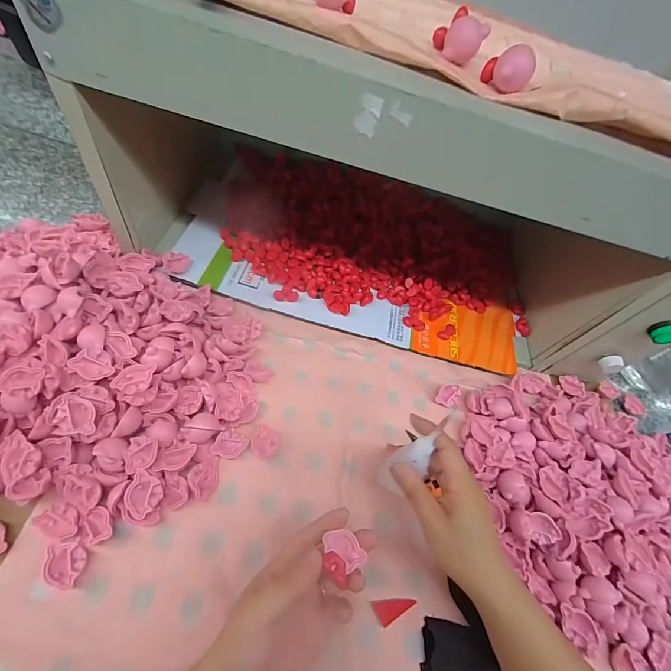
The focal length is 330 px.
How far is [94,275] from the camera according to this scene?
331mm

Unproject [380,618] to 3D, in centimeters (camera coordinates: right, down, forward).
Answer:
(4.0, 25.2, 29.2)

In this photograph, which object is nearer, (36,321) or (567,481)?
(36,321)

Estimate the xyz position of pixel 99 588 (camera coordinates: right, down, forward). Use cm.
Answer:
(-19.0, 20.4, 26.5)

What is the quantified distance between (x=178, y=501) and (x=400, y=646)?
23.5 cm

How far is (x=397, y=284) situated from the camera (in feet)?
1.594

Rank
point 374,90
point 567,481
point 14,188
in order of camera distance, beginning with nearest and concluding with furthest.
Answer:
1. point 374,90
2. point 567,481
3. point 14,188

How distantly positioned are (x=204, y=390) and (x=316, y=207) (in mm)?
332

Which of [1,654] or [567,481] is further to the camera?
[567,481]

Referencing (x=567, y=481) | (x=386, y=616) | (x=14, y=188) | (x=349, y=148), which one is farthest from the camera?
(x=14, y=188)

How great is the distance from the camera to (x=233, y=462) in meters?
0.338

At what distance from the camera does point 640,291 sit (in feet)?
1.113

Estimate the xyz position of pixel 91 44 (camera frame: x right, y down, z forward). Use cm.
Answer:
(-16.6, -19.9, 22.4)

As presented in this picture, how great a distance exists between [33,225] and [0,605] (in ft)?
1.350

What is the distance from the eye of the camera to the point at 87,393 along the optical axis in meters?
0.286

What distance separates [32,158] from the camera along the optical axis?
484mm

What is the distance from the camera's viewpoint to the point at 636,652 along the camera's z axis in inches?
12.07

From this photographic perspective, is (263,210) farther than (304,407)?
Yes

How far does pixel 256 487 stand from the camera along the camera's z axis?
33.3 centimetres

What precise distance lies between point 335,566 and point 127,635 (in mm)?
174

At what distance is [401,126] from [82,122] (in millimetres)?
259

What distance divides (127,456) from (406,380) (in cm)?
31.2

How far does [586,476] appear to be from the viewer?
1.180 feet
